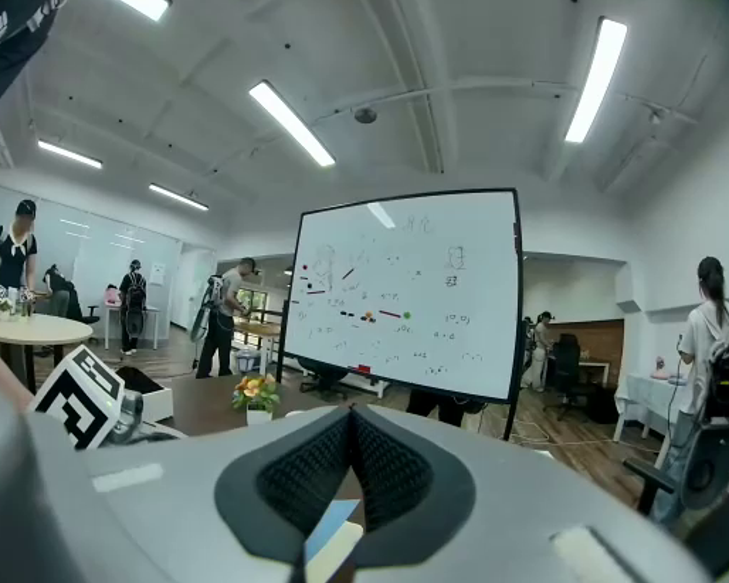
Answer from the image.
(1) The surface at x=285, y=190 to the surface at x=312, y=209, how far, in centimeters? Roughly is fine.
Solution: My estimate is 103 cm.
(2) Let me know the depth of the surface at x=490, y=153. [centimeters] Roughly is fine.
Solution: About 250 cm from the camera.
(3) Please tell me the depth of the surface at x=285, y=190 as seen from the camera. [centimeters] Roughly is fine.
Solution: About 419 cm from the camera.
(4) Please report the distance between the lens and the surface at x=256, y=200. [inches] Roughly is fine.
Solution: Close to 180 in.
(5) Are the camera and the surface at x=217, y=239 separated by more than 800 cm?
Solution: No
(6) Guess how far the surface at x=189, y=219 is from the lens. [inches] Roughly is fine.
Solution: Its depth is about 167 in.
